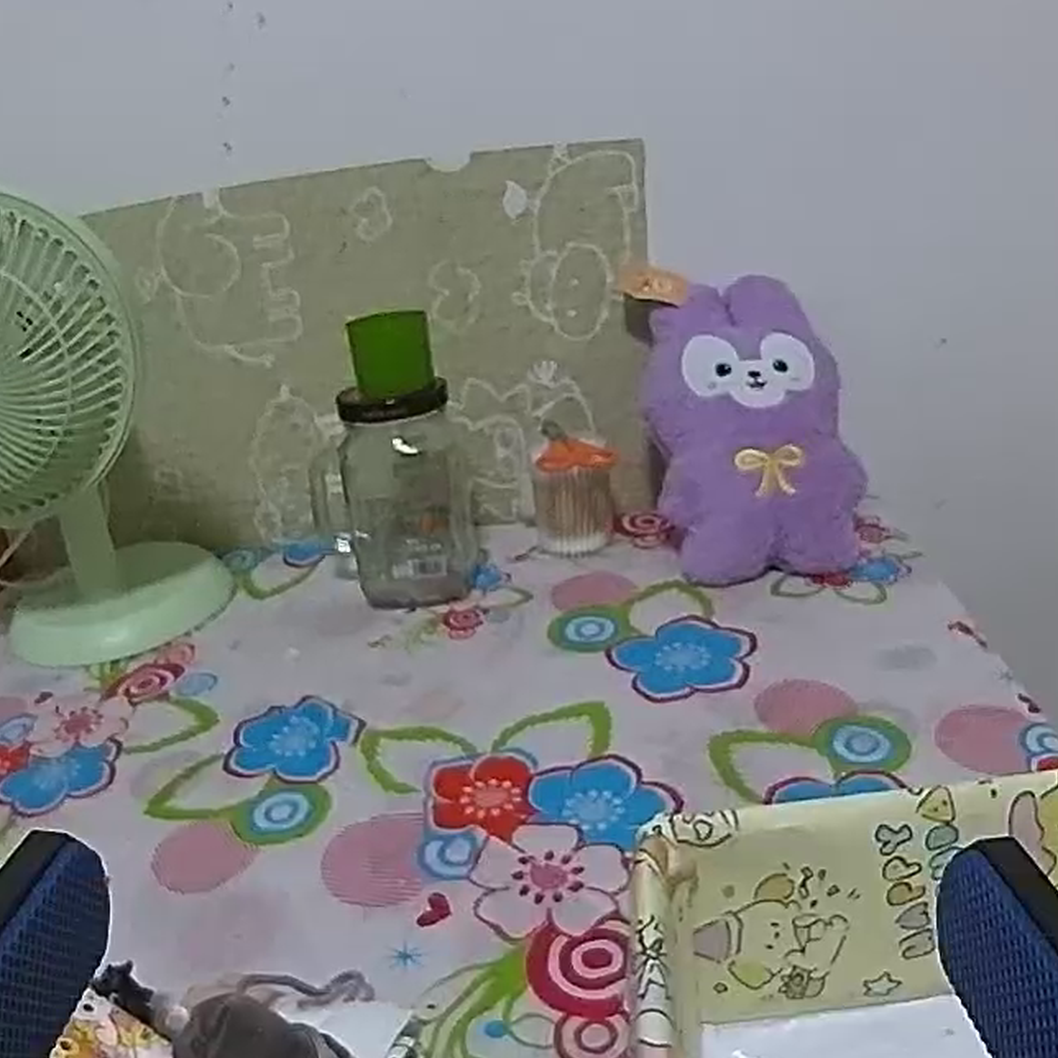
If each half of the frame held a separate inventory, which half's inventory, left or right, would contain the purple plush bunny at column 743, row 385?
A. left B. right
B
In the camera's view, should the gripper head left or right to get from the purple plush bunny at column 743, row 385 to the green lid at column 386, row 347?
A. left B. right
A
